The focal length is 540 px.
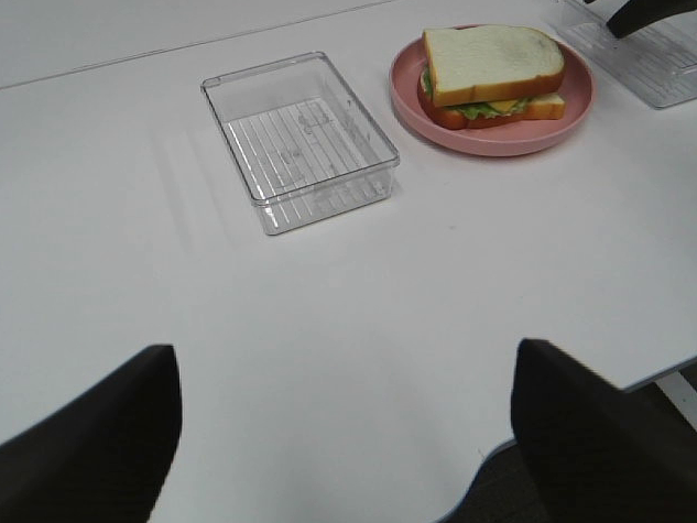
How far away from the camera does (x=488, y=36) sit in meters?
0.564

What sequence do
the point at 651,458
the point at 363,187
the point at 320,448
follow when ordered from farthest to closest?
the point at 363,187, the point at 320,448, the point at 651,458

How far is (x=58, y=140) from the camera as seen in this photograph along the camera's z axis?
559 mm

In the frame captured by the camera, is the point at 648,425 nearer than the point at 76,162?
Yes

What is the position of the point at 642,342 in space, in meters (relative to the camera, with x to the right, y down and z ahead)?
(0.212, 0.059, 0.401)

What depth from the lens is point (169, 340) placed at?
0.410 metres

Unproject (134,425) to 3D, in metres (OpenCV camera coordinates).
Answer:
(-0.038, 0.029, 0.097)

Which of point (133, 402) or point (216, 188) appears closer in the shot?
point (133, 402)

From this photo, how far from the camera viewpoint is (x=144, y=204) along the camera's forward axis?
19.69 inches

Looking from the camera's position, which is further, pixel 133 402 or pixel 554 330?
pixel 554 330

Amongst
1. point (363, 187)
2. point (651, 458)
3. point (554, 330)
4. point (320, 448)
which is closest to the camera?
point (651, 458)

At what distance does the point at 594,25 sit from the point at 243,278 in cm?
48.5

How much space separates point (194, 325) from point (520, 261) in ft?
0.870

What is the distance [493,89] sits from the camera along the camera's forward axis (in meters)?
0.520

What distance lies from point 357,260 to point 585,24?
412mm

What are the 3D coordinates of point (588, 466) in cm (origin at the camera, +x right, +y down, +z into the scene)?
(3.9, 3.3, 9.1)

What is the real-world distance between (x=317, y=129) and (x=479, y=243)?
0.214 m

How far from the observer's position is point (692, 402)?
3.663ft

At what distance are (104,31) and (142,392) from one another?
731 millimetres

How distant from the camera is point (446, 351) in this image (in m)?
0.399

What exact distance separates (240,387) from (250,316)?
58 millimetres

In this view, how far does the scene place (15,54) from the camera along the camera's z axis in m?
0.665

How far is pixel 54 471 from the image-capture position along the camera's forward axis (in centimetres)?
7.3
